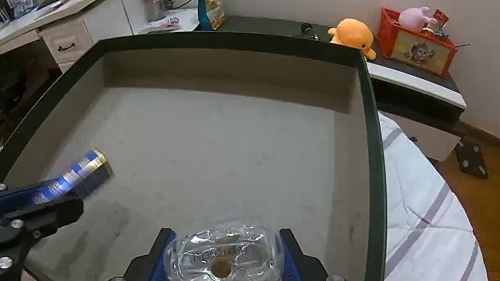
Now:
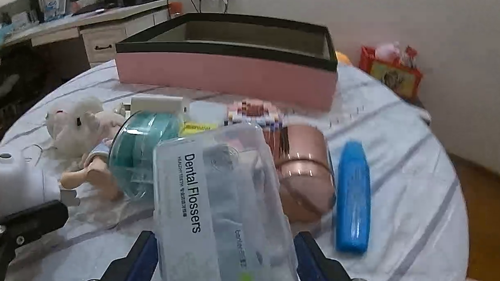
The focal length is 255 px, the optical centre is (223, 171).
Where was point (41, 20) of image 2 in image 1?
[11, 17]
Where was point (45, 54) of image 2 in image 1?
[25, 49]
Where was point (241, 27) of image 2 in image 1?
[188, 56]
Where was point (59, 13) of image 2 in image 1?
[27, 7]
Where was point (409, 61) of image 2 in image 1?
[439, 29]
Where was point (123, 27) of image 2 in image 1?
[82, 21]
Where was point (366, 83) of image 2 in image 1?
[427, 211]
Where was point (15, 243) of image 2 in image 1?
on the gripper
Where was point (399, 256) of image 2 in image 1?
out of view
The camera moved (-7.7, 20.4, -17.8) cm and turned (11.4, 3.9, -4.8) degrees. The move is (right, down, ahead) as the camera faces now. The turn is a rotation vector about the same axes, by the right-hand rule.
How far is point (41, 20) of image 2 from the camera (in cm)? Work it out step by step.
Match in image 1: (11, 17)
Lens distortion: too large to triangulate
Estimated depth ≈ 153.6 cm
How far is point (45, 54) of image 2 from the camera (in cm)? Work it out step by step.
Match in image 1: (25, 49)
Lens distortion: too large to triangulate
Estimated depth ≈ 178.8 cm
